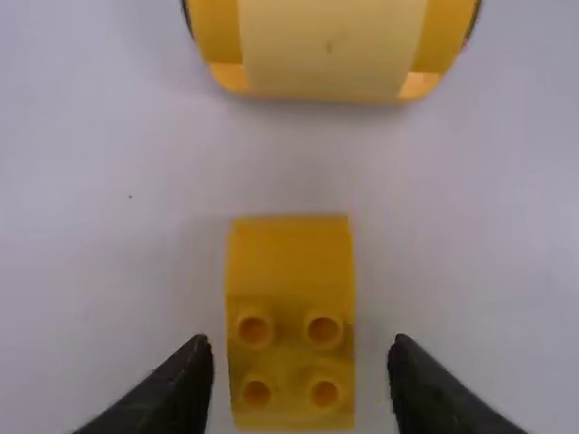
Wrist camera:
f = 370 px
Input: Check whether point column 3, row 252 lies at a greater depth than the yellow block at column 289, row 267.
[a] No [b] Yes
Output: b
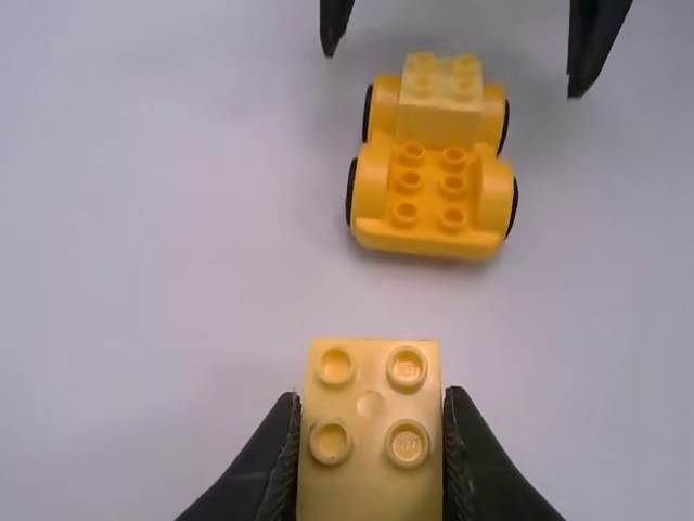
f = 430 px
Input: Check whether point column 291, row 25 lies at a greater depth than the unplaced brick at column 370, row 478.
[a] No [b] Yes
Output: b
